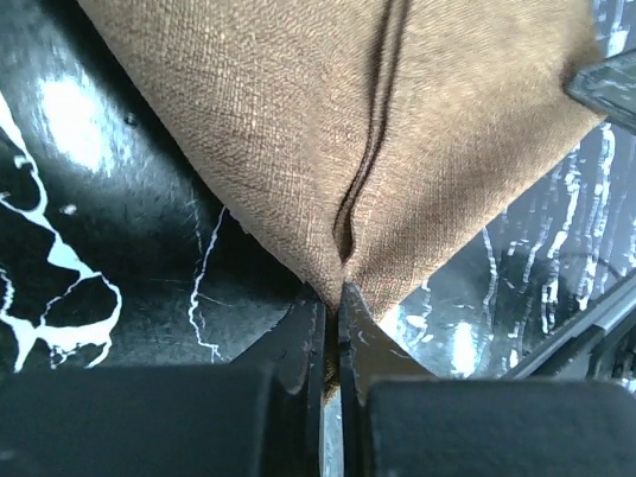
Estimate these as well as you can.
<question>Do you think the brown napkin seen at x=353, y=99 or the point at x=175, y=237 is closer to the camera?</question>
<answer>The point at x=175, y=237</answer>
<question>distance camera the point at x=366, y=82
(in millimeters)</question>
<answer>About 156 millimeters</answer>
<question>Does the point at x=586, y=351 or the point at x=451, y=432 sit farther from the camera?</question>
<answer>The point at x=586, y=351</answer>
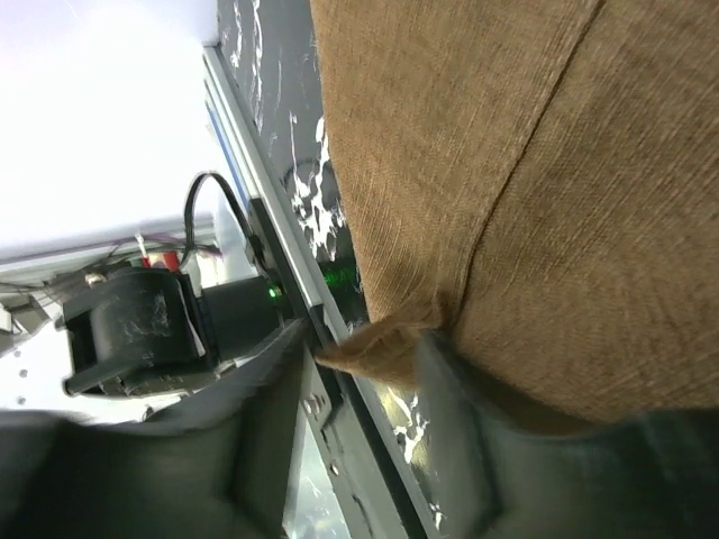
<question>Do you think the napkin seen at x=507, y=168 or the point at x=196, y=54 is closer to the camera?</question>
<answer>The napkin seen at x=507, y=168</answer>
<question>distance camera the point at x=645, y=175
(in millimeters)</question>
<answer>About 79 millimeters</answer>
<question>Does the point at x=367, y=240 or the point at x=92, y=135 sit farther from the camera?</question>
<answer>The point at x=92, y=135</answer>
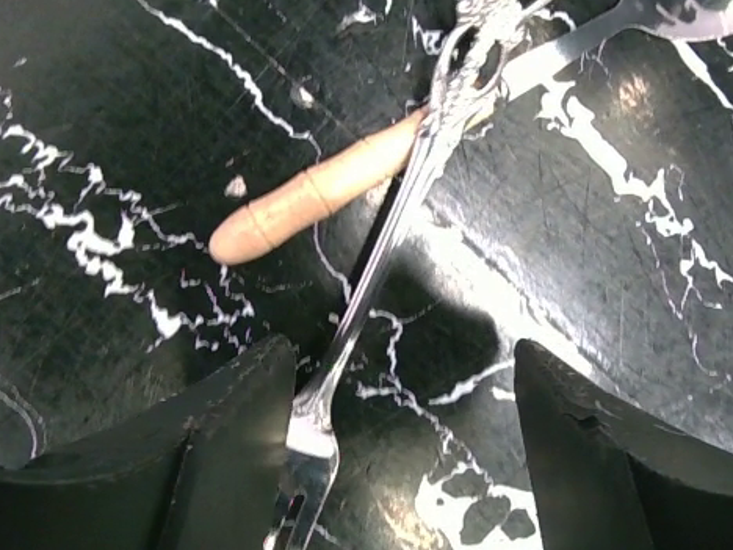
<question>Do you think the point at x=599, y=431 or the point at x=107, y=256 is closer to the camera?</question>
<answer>The point at x=599, y=431</answer>
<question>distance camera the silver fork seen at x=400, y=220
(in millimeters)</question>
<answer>About 149 millimeters</answer>
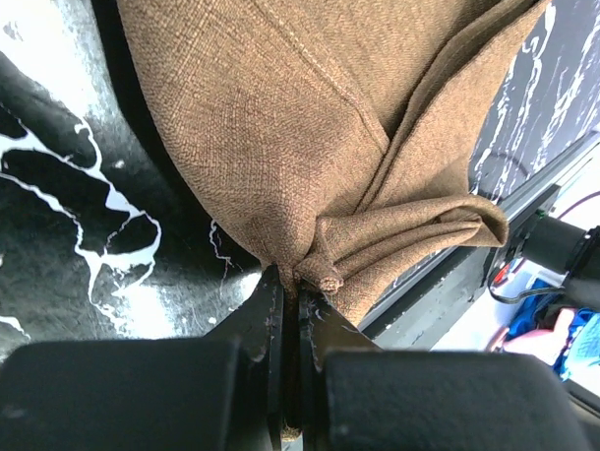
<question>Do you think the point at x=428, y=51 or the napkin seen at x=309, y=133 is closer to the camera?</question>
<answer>The napkin seen at x=309, y=133</answer>
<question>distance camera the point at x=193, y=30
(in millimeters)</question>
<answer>About 102 millimeters</answer>
